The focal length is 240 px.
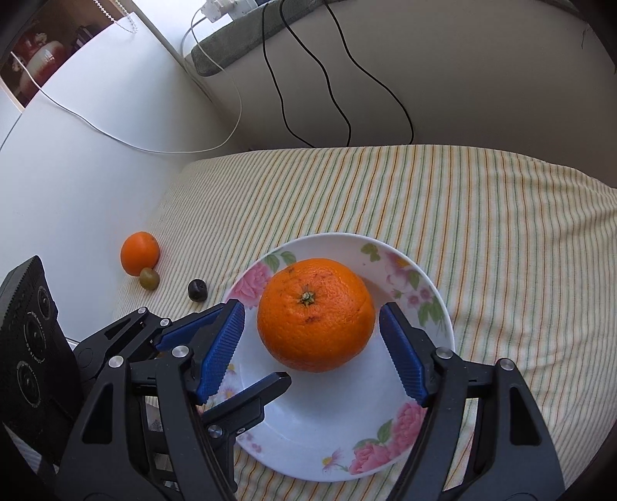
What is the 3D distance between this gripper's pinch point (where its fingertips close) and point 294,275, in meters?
0.02

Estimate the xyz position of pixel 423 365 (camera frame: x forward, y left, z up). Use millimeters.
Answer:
(67, -39, -42)

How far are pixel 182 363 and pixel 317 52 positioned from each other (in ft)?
1.26

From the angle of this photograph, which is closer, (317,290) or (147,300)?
(317,290)

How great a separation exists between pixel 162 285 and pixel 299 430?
0.26m

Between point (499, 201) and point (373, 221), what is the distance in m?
0.12

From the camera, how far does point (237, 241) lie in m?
0.25

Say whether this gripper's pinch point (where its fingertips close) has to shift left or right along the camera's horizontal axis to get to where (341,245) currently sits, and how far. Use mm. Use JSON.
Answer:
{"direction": "right", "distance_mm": 20}

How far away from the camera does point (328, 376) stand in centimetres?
14.7

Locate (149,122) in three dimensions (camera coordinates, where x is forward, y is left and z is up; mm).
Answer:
(354, 326, 249)

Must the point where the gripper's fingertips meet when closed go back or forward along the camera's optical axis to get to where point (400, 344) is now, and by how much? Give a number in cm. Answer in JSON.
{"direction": "back", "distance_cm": 4.3}

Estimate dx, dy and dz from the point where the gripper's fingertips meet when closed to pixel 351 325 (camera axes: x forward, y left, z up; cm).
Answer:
(-1.4, -2.0, -0.5)

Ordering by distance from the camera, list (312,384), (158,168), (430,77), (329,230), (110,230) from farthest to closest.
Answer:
(158,168) → (110,230) → (430,77) → (329,230) → (312,384)

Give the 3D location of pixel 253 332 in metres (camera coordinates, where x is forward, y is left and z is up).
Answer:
(0.176, 0.045, -0.070)

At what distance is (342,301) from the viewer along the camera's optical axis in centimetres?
11.9

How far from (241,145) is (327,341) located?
56.8 centimetres

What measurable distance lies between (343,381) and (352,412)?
0.93 inches

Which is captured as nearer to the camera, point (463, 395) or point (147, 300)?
point (463, 395)

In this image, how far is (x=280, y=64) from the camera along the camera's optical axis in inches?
11.96

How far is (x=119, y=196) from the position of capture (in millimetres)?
340

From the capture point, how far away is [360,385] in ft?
0.44

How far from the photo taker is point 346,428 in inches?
4.67

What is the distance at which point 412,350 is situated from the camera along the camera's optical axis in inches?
3.02

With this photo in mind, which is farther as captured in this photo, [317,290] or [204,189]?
[204,189]

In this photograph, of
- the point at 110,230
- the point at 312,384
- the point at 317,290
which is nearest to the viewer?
the point at 317,290

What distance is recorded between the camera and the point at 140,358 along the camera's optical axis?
104mm

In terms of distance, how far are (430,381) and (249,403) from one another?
0.268ft
